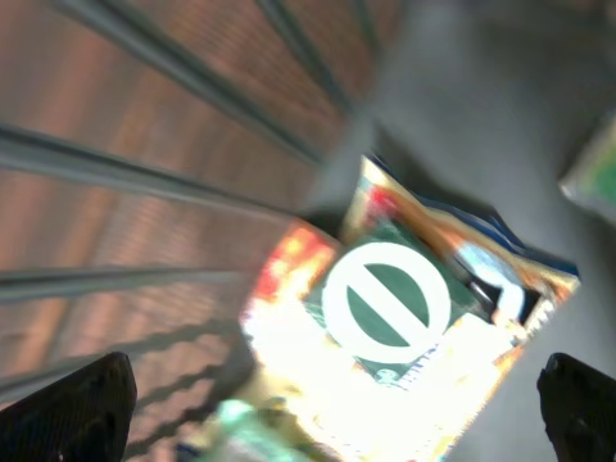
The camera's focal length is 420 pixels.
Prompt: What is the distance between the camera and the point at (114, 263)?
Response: 5.5 inches.

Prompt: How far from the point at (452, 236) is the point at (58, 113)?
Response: 6.9 inches.

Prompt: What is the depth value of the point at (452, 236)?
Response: 8.3 inches.

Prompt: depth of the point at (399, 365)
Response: 7.8 inches.

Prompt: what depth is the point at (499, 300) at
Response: 8.1 inches.

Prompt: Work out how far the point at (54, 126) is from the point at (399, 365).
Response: 6.6 inches.

